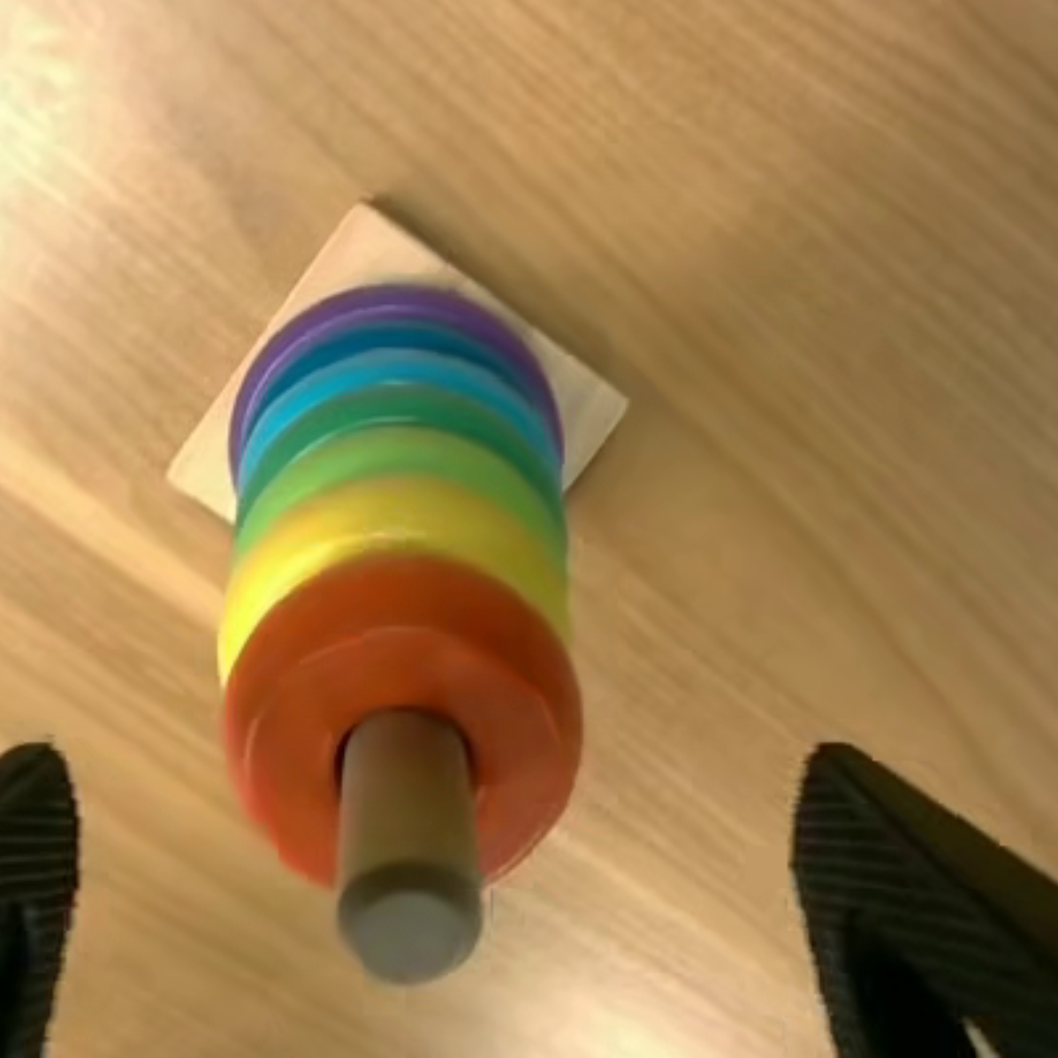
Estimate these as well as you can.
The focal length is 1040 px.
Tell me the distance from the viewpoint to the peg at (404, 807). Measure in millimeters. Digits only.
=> 103
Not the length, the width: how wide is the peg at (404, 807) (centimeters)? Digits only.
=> 1.3
